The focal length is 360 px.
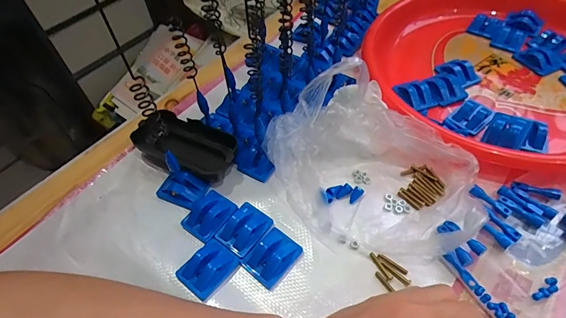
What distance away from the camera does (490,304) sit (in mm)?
269

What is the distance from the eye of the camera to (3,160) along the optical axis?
4.556ft

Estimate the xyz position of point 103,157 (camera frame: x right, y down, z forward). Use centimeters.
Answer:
(-19.2, -0.1, 38.8)

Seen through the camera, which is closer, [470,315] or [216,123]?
[470,315]

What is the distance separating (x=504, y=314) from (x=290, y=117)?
0.756 ft

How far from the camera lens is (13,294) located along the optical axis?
23.2cm

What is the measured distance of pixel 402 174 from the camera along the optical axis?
1.163 ft

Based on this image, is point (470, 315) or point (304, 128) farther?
point (304, 128)

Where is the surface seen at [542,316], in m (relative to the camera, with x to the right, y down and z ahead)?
(0.192, 0.116, 0.267)

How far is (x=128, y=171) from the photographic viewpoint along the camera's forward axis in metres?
0.374

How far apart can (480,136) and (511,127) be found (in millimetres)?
28

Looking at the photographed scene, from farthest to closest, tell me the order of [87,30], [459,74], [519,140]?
[87,30], [459,74], [519,140]

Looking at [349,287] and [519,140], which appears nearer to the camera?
[349,287]

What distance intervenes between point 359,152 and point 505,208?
0.136 m

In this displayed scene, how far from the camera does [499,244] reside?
0.984 ft

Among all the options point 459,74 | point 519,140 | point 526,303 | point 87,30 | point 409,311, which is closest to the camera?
point 409,311

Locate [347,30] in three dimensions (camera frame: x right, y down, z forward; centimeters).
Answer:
(8.7, -17.2, 48.4)

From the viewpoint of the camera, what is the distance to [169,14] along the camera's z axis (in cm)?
128.4

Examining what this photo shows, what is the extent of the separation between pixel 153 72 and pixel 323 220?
100.1 centimetres

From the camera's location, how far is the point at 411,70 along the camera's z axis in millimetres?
441

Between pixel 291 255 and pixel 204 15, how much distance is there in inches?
37.94

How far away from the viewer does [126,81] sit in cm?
112.6

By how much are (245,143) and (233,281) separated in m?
0.142
